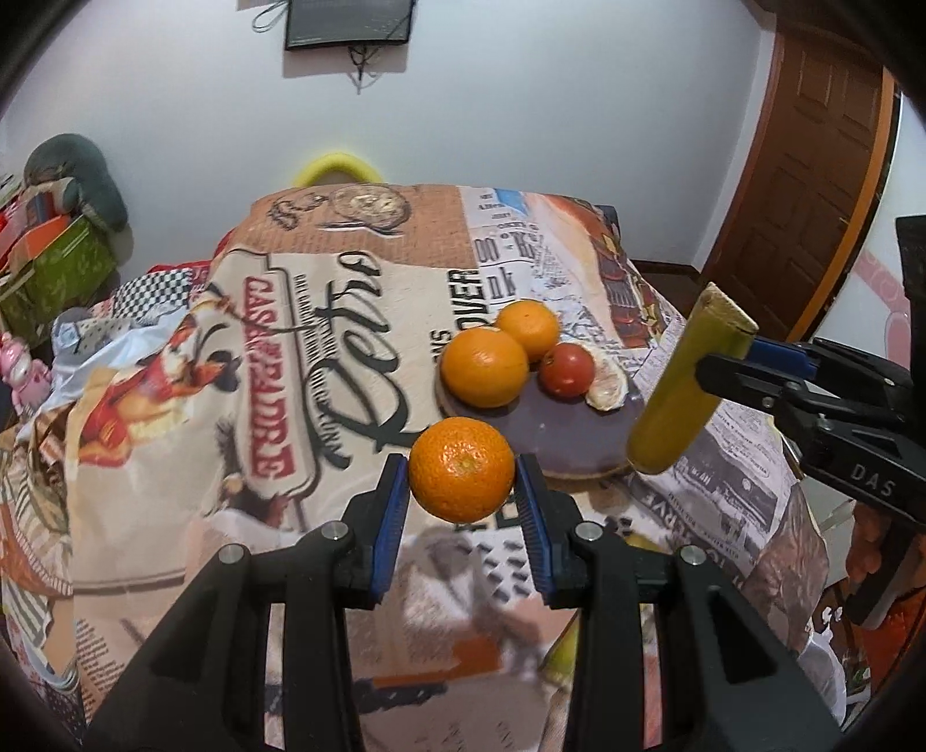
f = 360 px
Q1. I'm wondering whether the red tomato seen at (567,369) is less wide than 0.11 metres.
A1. yes

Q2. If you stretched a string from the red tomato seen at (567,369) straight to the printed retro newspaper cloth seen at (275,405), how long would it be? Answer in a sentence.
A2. The distance separating the red tomato seen at (567,369) and the printed retro newspaper cloth seen at (275,405) is roughly 0.249 metres.

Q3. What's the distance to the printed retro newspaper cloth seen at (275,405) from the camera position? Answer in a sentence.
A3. In camera coordinates, the printed retro newspaper cloth seen at (275,405) has a depth of 0.266 metres.

